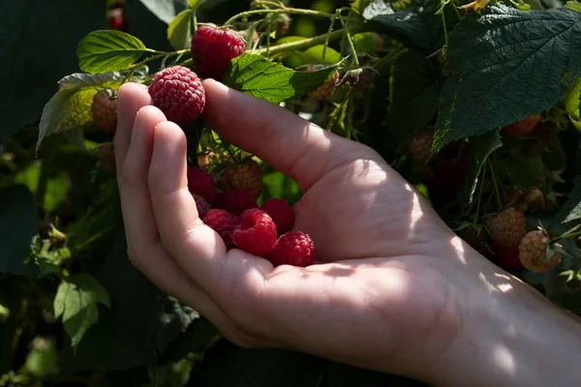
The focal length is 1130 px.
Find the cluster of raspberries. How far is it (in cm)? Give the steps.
Location: (249, 217)
Endpoints: (188, 168), (312, 263)
Size in pixels = √((312 − 188)² + (263 − 168)²) = 156 px
Physical size ≈ 5.4 cm
Depth = focal length × physical size / size in pixels = 1130 × 5.4 / 156 = 39.1 cm
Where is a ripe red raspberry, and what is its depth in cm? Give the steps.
Location: (178, 94)
Endpoints: (161, 71), (196, 117)
Size in pixels = √((196 − 161)² + (117 − 71)²) = 58 px
Physical size ≈ 2.0 cm
Depth = focal length × physical size / size in pixels = 1130 × 2.0 / 58 = 39.0 cm
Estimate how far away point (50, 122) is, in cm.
40.6
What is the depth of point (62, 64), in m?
0.481
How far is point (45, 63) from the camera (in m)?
0.481
